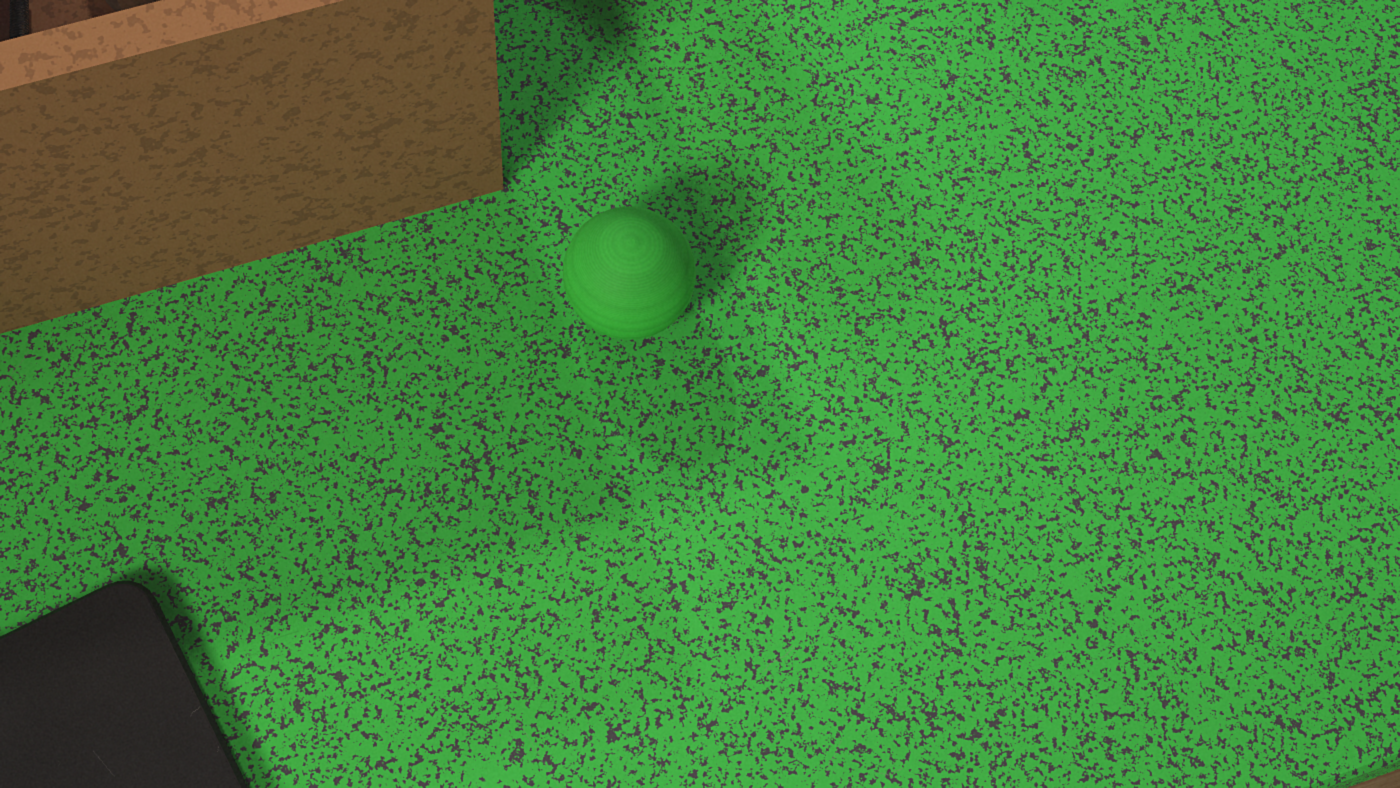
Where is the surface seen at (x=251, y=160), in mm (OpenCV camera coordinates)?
(-126, -66, 560)

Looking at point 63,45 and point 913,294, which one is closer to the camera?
point 63,45

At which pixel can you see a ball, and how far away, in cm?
(629,273), 57.5 cm

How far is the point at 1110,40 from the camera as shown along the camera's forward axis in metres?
0.663

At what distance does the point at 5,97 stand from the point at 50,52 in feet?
0.052

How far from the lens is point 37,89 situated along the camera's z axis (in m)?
0.496

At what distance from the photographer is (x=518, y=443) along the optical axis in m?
0.592

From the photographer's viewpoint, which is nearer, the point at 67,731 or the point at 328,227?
the point at 67,731

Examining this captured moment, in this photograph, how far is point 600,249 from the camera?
0.577 metres

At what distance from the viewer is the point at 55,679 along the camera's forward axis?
1.792ft

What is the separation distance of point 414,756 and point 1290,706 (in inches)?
9.89

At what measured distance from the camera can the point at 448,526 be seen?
0.580m

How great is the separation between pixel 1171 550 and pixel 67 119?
33.5cm

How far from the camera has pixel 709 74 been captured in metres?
0.648

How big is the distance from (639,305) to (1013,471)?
4.88 inches

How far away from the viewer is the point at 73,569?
1.862 ft

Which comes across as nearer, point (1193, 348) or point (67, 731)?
point (67, 731)

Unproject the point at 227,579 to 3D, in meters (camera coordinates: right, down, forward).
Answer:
(-0.135, 0.053, 0.569)
